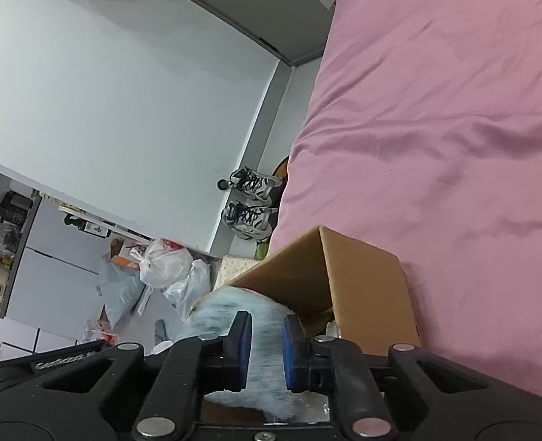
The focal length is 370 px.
pixel [178, 177] depth value: 129cm
Euclidean distance the box at [358, 287] to pixel [96, 255]: 231cm
depth to the box at [358, 287]: 19cm
closer one (pixel [307, 191], pixel [187, 147]): pixel [307, 191]
